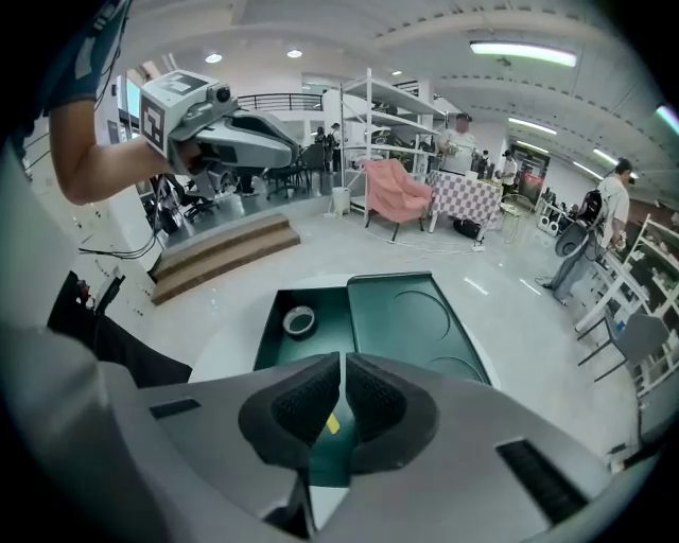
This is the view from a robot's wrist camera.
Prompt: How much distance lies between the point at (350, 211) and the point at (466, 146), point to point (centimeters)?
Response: 276.7 centimeters

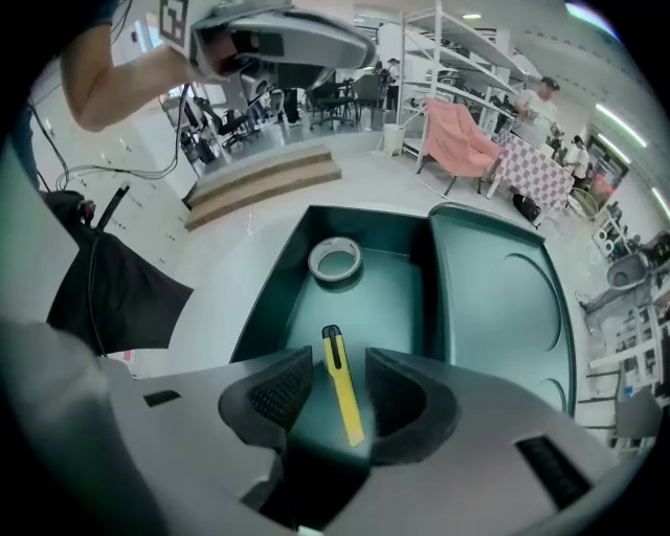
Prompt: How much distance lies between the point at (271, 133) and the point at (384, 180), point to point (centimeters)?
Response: 294.5 centimeters

